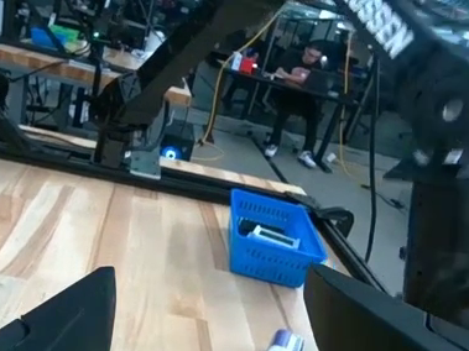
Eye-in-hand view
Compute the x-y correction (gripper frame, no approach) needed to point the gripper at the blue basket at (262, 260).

8.5 cm to the right, 16.0 cm down

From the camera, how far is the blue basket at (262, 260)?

48.3 cm

